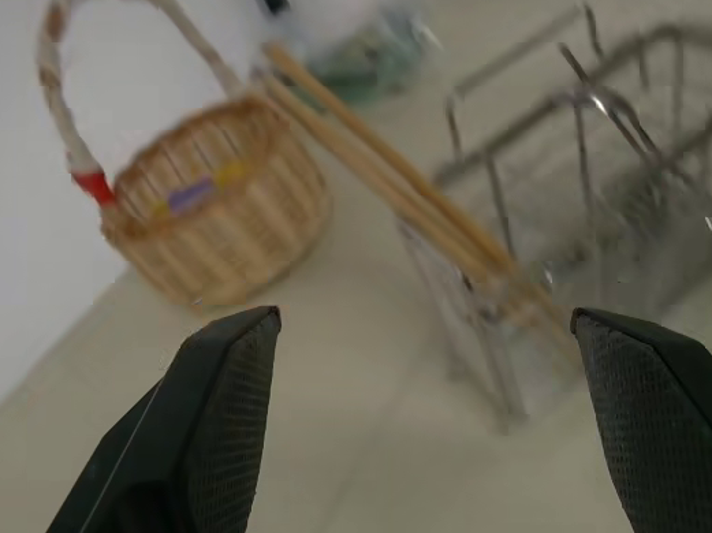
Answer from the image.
1. What distance is the surface at x=163, y=386 from the camera at (inches)? Digits only.
2.7
2. Tell me how far it is between the surface at x=163, y=386 and the surface at x=220, y=170. I need it in inches. Digits only.
21.3
3. What is the distance between the camera and the surface at x=421, y=349 (inches)? Digits only.
14.6
4. Distance between the surface at x=608, y=453 and the surface at x=146, y=245 please
I need it in inches. Digits only.
16.7
5. Tell me whether the surface at x=704, y=509 is closer to the camera than the surface at x=608, y=453. Yes or no?
Yes.
6. Need the camera-distance difference: the surface at x=220, y=170 minus the surface at x=146, y=245. I need it in inches. Digits only.
5.1
7. How far is the surface at x=469, y=269 from where the picture was taken (inches)? Digits only.
10.2
